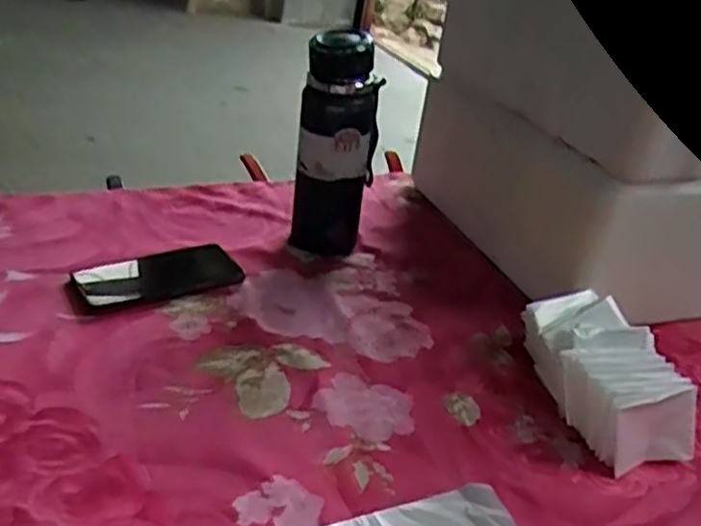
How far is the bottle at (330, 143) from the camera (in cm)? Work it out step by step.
Edge pixels: (350, 29), (322, 255)
True span ~ 25.1 cm
Apparent span = sqrt((350 - 322)**2 + (255 - 29)**2) = 228 px
Focal length ~ 740 px
Depth = focal length * true span / apparent span = 740 * 25.1 / 228 = 81.5 cm
